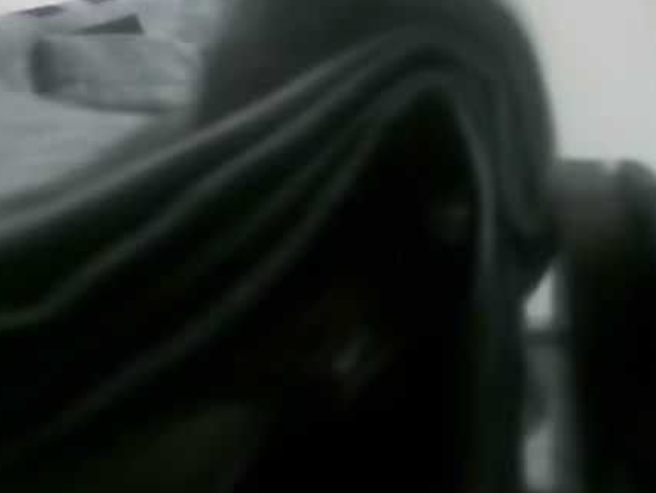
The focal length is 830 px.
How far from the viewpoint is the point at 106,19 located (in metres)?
0.24

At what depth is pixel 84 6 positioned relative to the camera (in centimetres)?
23.6

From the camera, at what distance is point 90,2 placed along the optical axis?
239mm

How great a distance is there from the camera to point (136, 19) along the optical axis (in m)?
0.24

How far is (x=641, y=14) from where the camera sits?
0.48 meters

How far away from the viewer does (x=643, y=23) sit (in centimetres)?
47.8
